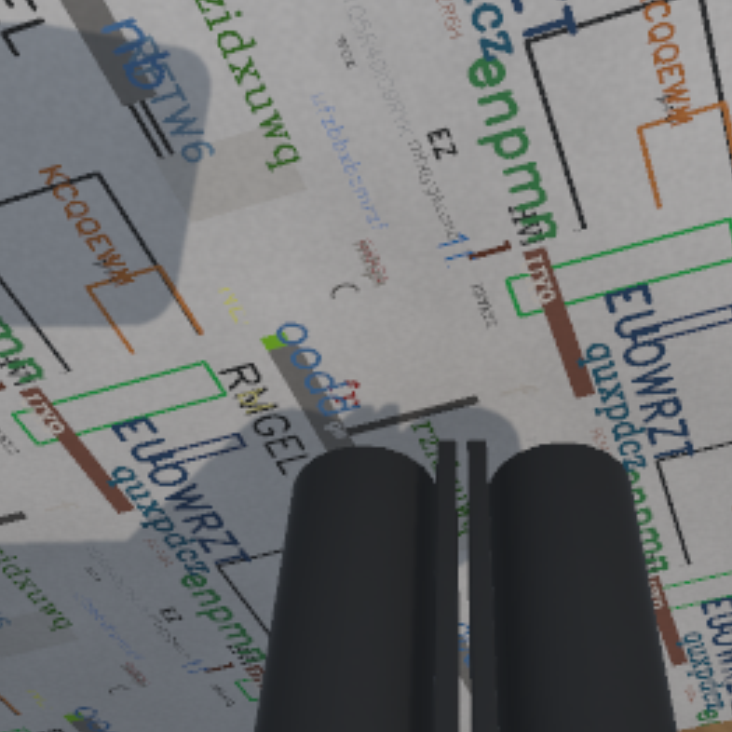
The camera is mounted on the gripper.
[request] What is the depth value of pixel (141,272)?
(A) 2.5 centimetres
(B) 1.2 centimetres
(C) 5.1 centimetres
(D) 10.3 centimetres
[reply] D
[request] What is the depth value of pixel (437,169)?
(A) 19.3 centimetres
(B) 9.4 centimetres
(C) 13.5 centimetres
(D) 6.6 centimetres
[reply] B
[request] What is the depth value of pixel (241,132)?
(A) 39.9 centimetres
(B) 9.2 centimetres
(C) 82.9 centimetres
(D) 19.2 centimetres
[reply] B
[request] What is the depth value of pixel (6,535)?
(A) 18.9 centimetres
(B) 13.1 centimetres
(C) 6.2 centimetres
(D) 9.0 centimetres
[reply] B
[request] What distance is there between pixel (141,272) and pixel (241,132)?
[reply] 1.9 centimetres
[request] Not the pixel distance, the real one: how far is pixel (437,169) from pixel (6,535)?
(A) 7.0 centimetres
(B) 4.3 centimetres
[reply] A
